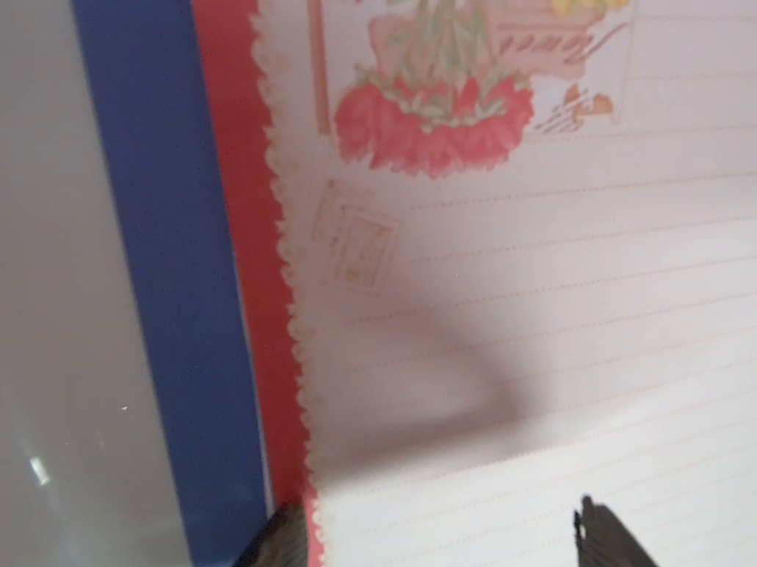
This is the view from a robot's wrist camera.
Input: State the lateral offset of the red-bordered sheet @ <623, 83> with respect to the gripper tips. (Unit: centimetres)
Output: 3.1 centimeters right
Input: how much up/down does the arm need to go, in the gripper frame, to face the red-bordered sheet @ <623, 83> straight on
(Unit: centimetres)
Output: 7.5 centimeters up
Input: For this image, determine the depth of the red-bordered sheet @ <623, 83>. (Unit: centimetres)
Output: 8.3 centimeters
